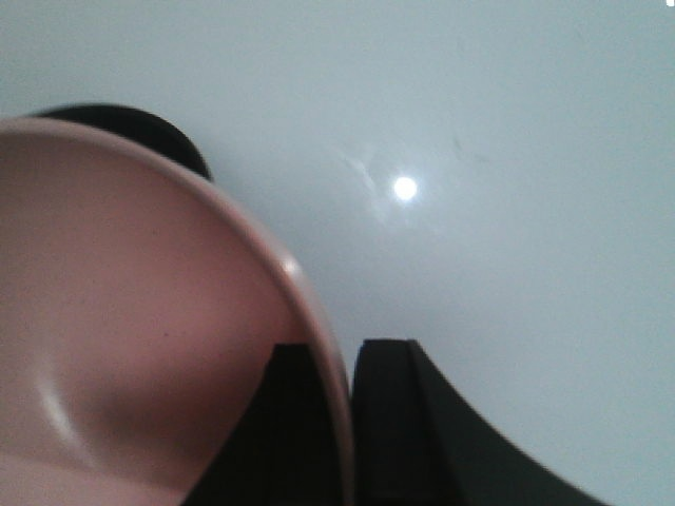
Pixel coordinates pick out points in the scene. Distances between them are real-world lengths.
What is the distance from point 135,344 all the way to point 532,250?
249 mm

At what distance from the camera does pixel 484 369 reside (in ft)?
0.97

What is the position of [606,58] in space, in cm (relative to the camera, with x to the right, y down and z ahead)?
(19.7, -13.2, 37.8)

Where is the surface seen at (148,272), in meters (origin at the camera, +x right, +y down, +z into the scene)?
(-0.054, 0.009, 0.150)

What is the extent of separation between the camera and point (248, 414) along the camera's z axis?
3.71 inches

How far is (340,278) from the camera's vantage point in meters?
0.33

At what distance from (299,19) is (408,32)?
0.297ft

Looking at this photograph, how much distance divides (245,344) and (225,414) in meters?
0.02

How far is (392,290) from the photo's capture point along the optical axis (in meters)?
0.32

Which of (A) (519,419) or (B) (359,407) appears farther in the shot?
(A) (519,419)

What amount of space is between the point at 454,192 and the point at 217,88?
19.9cm

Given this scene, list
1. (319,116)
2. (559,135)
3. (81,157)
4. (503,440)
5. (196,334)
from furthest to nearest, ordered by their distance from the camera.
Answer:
(319,116) → (559,135) → (196,334) → (81,157) → (503,440)

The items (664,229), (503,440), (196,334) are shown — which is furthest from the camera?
(664,229)

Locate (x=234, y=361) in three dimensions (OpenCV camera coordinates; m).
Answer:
(-0.029, 0.035, 0.151)

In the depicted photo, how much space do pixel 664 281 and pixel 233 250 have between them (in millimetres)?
274

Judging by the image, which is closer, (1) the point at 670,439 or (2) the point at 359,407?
(2) the point at 359,407

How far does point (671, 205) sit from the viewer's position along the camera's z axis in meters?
0.33

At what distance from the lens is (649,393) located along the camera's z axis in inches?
11.04

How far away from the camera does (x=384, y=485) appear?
7.8 cm

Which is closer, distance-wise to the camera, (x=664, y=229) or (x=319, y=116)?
(x=664, y=229)

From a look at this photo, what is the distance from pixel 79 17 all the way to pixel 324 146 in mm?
260

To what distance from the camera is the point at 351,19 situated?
421 mm

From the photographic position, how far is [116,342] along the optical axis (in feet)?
0.51
